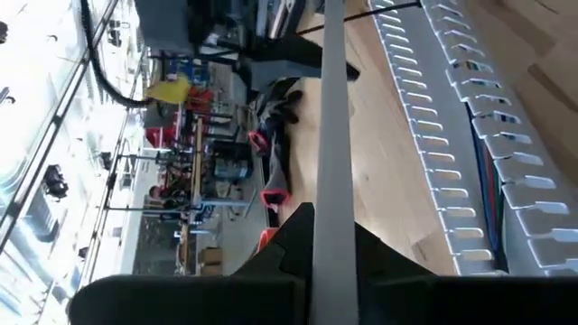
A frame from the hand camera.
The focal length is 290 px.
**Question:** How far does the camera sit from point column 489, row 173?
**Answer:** 0.197 m

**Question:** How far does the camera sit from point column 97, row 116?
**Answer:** 3.210 m

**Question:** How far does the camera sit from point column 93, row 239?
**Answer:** 3.140 m

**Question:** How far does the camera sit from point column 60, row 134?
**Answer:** 2.930 m

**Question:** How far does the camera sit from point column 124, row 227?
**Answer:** 3.274 m

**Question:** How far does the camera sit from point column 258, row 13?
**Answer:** 0.212 m

